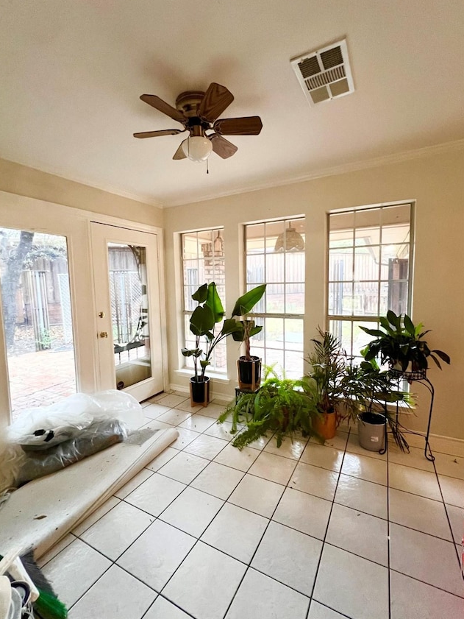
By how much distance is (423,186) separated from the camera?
226 centimetres

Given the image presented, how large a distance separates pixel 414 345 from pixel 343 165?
1737 mm

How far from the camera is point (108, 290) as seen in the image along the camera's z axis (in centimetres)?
290

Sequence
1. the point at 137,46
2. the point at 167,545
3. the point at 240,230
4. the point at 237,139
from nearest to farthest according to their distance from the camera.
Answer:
the point at 137,46 < the point at 167,545 < the point at 237,139 < the point at 240,230

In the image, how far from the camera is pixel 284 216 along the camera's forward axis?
2.87 meters

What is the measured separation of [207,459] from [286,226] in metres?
2.49

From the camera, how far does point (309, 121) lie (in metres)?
1.79

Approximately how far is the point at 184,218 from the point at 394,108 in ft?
7.95

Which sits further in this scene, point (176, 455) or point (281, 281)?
point (281, 281)

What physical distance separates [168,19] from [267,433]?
2913mm

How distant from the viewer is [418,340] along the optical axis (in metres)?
2.12

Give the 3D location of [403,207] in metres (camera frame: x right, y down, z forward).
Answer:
(1.61, -0.96, 2.47)

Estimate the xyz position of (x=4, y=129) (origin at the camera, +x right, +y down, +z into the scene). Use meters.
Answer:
(-1.53, -1.21, 1.75)

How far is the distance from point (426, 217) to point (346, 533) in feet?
7.99

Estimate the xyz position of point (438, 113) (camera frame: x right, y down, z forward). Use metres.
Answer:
(1.37, -1.30, 1.74)

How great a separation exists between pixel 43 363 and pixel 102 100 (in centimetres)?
213

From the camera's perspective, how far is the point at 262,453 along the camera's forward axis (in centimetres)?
229

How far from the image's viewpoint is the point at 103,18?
42.2 inches

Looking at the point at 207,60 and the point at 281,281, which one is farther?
the point at 281,281

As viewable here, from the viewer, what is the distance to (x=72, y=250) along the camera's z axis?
2.55 metres

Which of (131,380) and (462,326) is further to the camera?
(131,380)

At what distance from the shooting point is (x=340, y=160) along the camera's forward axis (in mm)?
2396

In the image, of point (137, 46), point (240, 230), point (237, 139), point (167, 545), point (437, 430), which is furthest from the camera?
point (240, 230)
